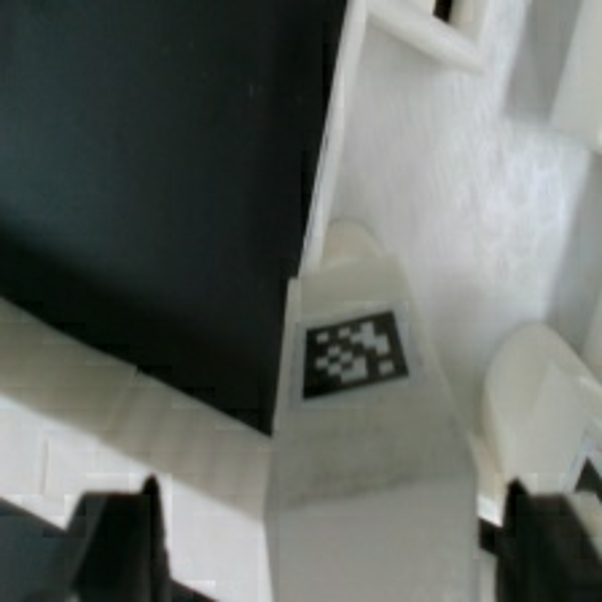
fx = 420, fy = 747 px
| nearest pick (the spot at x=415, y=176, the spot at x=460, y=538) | the spot at x=460, y=538 |
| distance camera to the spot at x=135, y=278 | 15 cm |
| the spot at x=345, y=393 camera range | 8 cm |
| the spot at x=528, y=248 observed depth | 14 cm |
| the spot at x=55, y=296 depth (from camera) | 15 cm |
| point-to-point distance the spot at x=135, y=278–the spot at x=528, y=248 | 13 cm |
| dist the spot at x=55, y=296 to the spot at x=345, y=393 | 12 cm |
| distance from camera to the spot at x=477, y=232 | 14 cm |
